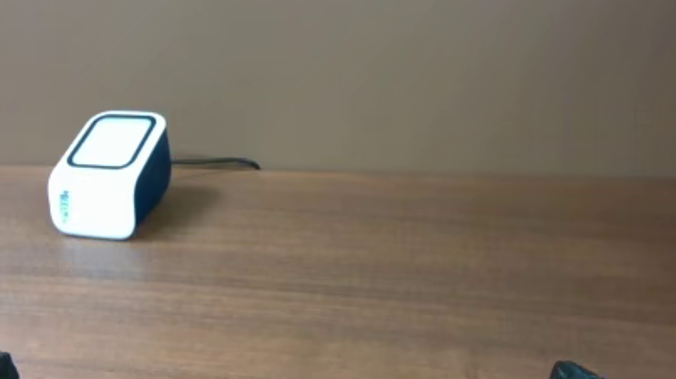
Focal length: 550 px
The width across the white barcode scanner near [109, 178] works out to 113 millimetres.
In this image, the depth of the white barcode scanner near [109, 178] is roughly 494 millimetres.
